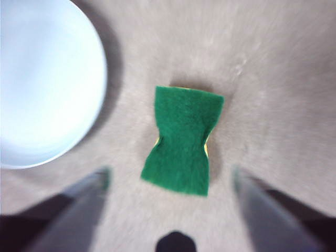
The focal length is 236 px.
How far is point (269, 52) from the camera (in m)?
0.251
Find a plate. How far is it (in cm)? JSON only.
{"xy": [44, 79], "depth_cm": 28.2}
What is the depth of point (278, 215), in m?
0.088
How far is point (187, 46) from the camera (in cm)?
26.4
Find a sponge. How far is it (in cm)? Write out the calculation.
Pixel: (181, 140)
Endpoints: (173, 190), (190, 88)
Size in pixels = √((190 − 173)² + (190 − 88)²) = 103 px
Real size ≈ 9.9 cm
Distance = focal length × real size / size in pixels = 236 × 9.9 / 103 = 22.7 cm
